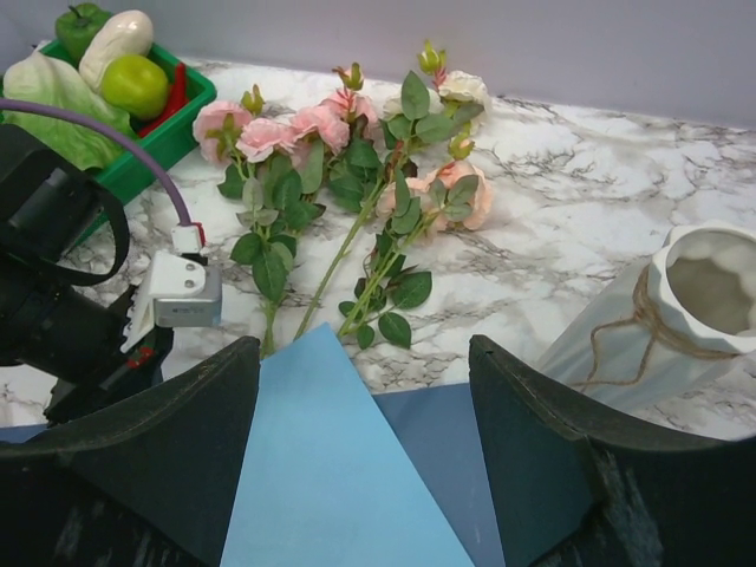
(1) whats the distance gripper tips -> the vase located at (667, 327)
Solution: About 17.5 cm.
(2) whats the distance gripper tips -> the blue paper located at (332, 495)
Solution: About 31.8 cm.
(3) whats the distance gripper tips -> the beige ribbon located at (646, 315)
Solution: About 17.5 cm.
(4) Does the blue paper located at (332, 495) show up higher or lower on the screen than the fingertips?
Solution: Lower.
